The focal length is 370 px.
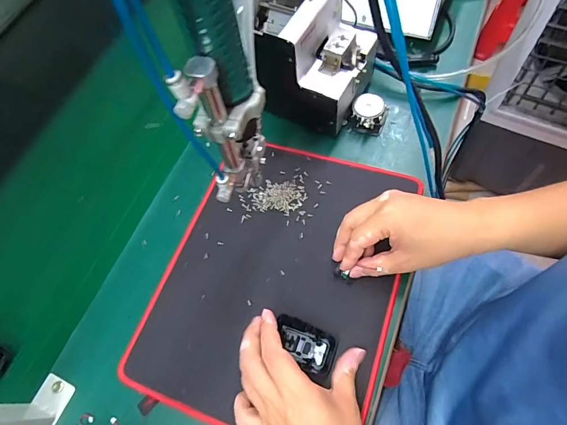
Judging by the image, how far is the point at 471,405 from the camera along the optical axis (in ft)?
1.26

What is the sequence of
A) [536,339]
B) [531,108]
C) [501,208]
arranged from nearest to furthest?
1. [536,339]
2. [501,208]
3. [531,108]

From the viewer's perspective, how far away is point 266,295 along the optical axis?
0.44 metres

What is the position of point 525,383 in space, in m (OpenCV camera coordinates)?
(0.206, 0.146, 0.318)

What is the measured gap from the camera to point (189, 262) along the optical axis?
46.4 cm

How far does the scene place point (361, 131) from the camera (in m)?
0.52

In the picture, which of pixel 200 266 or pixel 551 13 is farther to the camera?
pixel 551 13

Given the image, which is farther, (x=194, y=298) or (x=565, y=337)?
(x=194, y=298)

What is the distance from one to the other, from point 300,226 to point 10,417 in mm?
350

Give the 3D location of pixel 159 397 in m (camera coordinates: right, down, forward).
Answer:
(-0.133, 0.198, 0.401)

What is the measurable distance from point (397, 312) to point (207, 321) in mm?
217

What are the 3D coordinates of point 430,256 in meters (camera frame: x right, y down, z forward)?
(0.144, 0.043, 0.366)

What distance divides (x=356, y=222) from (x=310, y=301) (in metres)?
0.11

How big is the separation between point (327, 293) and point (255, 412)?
5.73 inches

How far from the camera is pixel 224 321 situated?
42.8 cm

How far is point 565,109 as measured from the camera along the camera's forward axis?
2.777 feet

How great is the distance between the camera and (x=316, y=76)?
476 mm

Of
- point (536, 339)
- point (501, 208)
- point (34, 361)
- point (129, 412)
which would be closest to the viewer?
point (536, 339)

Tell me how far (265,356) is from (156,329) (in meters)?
0.15

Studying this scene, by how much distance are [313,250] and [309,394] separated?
17.1cm

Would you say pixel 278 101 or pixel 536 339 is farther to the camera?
pixel 278 101

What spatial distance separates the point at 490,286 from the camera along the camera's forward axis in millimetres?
523

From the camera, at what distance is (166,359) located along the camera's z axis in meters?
0.41
